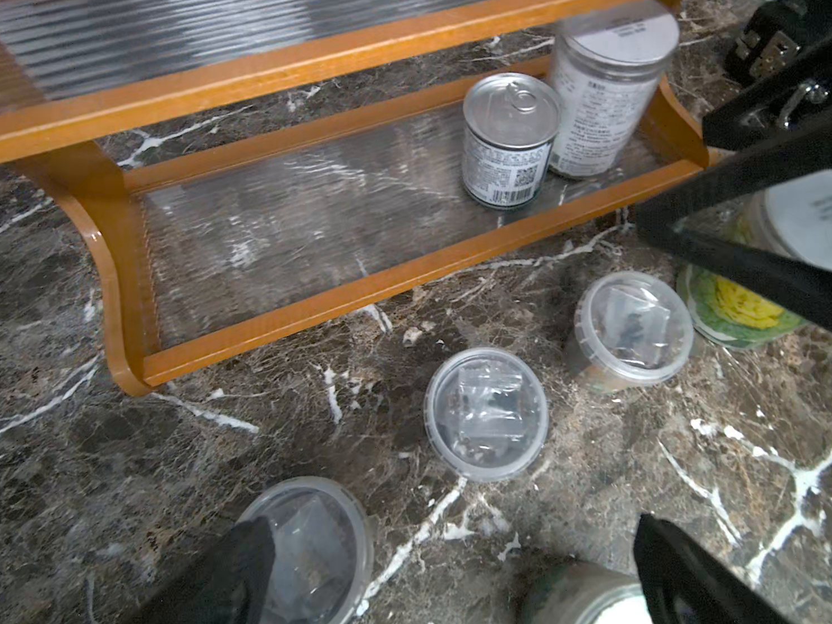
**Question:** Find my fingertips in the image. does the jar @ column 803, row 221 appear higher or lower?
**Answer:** higher

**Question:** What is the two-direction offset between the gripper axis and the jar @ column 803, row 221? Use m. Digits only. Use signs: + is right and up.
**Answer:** 0.203, 0.038

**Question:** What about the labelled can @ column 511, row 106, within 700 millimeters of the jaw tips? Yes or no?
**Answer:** yes

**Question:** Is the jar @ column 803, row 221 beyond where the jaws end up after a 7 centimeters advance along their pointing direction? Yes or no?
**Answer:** yes

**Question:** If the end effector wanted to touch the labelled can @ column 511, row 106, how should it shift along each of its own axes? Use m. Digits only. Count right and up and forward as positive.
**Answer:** 0.043, 0.096, 0.260

